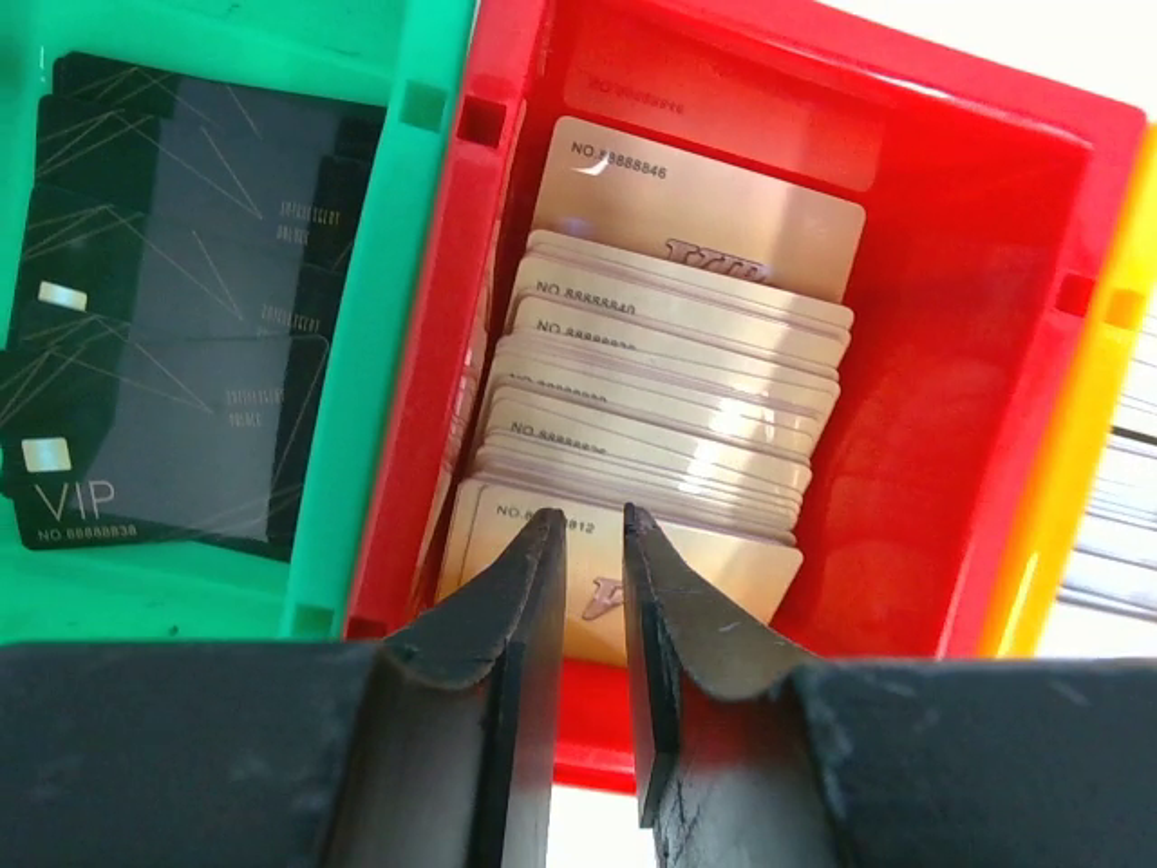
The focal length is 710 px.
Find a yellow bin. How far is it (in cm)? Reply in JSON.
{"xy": [1042, 537], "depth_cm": 13.6}
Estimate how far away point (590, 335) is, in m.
0.176
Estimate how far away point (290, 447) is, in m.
0.190
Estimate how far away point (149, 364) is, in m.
0.183
